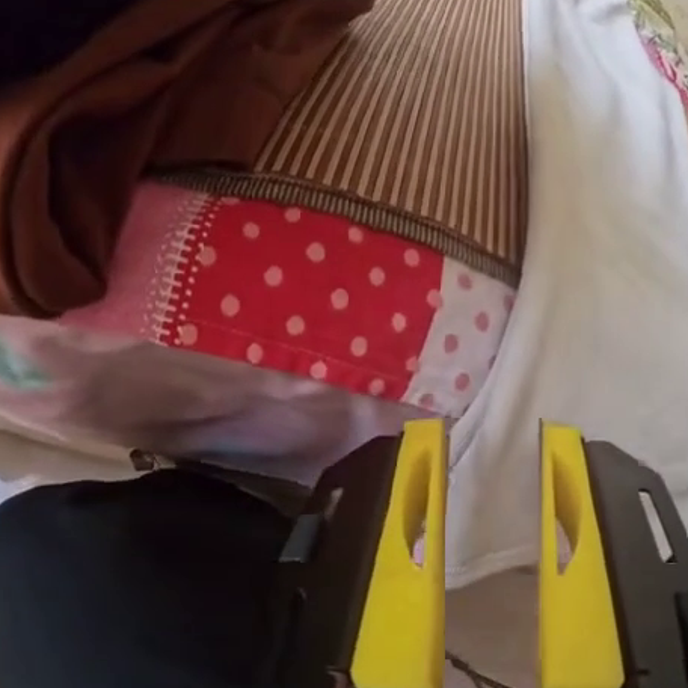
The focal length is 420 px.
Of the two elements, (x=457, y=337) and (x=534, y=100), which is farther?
(x=534, y=100)

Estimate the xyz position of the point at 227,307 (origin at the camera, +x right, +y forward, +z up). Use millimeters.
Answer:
(-63, 232, 20)

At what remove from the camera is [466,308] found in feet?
0.864

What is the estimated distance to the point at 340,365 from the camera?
25.0cm

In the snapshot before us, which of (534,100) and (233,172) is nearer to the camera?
(233,172)

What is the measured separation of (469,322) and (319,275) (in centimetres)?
9.8

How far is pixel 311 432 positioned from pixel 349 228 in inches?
5.41

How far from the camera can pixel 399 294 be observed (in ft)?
0.828

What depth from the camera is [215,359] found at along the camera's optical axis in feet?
0.776

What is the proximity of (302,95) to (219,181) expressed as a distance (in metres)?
0.102

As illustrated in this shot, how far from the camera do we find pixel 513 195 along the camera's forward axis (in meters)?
0.314

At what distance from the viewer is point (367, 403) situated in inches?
10.70

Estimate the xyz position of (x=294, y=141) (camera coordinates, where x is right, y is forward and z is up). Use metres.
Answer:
(-0.039, 0.273, 0.131)

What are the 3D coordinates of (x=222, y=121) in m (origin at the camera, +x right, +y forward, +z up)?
(-0.076, 0.234, 0.126)

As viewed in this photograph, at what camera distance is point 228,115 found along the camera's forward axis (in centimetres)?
23.5

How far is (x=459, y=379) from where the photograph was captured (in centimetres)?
26.8

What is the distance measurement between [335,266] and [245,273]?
0.050 meters

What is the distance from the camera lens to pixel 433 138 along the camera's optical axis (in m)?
0.306

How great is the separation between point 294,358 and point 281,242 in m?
0.064

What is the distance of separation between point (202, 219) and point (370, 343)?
0.118 metres

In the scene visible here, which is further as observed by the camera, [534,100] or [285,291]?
[534,100]
